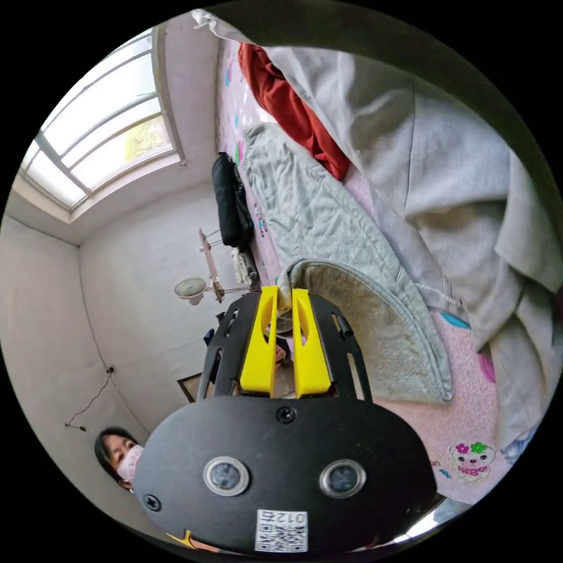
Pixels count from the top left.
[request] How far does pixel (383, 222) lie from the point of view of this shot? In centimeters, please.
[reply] About 16.5 cm
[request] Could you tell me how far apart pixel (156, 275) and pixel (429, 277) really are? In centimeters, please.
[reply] About 240.2 cm
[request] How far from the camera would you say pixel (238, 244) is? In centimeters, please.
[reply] About 104.8 cm
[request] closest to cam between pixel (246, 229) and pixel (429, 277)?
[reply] Pixel (429, 277)
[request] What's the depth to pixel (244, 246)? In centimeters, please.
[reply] About 114.8 cm
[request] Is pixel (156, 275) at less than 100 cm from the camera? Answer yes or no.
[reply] No
